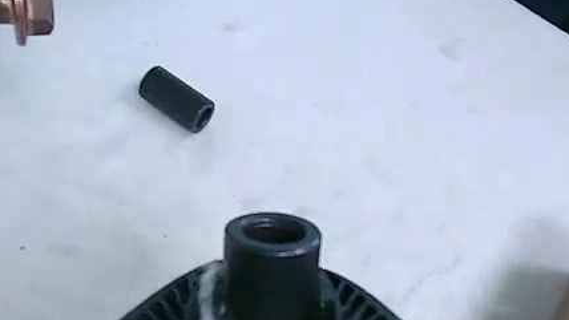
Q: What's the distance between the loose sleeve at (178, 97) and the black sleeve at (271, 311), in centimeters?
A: In the real scene, the loose sleeve at (178, 97) and the black sleeve at (271, 311) are separated by 18.3 centimeters, point to point.
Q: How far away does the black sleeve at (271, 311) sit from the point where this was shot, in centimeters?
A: From the lens, the black sleeve at (271, 311) is about 12.0 centimeters away.
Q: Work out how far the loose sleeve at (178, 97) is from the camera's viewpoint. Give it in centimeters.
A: The loose sleeve at (178, 97) is at a depth of 28.4 centimeters.
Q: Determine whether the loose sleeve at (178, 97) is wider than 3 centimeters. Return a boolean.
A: false
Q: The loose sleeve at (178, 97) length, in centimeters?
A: In the real world, the longest dimension of the loose sleeve at (178, 97) is about 3.7 centimeters.
